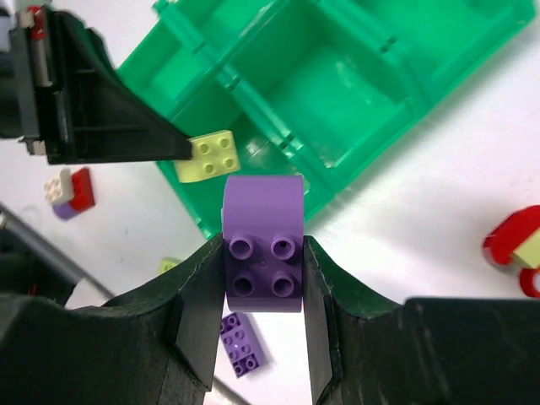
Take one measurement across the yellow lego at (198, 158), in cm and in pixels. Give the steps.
True size ≈ 4.9 cm
Endpoints: (175, 164), (235, 149)
Size in the image = √((235 - 175)² + (164 - 149)²) = 62 px
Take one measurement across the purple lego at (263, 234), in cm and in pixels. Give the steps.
True size ≈ 5.8 cm
Endpoints: (263, 176), (263, 310)
Size in the image = 310 - 176 = 134 px
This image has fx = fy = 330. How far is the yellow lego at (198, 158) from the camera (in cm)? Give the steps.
Distance from the camera = focal length · true size / size in the image = 330 · 4.9 / 62 = 26.1 cm
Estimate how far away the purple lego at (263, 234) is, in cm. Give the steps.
Distance from the camera = focal length · true size / size in the image = 330 · 5.8 / 134 = 14.3 cm
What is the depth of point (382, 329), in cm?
4.2
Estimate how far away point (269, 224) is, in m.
0.13
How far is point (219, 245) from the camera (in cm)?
12.6
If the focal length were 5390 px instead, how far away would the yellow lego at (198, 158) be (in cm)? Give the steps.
Distance from the camera = focal length · true size / size in the image = 5390 · 4.9 / 62 = 426.0 cm
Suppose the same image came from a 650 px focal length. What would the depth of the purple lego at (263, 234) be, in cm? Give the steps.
Distance from the camera = focal length · true size / size in the image = 650 · 5.8 / 134 = 28.1 cm
